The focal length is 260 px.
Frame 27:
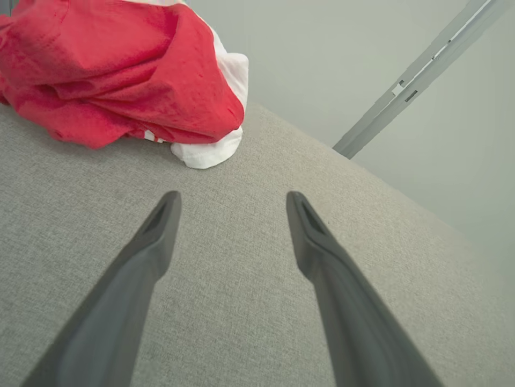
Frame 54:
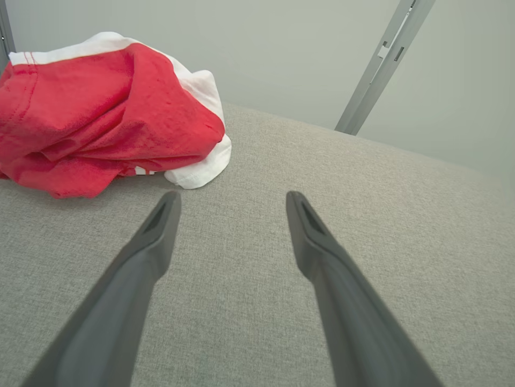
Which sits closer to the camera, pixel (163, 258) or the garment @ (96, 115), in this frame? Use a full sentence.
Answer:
Weighing pixel (163, 258) against the garment @ (96, 115) for camera distance, the nearer is pixel (163, 258).
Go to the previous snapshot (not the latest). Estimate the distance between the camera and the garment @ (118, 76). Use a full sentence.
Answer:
The distance from the camera to the garment @ (118, 76) is 0.176 metres.
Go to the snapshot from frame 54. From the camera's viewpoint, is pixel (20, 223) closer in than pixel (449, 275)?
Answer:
yes
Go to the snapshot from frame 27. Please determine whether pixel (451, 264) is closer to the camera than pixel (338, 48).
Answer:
yes
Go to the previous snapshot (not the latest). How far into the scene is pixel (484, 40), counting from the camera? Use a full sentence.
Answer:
The distance from the camera to pixel (484, 40) is 0.636 metres.
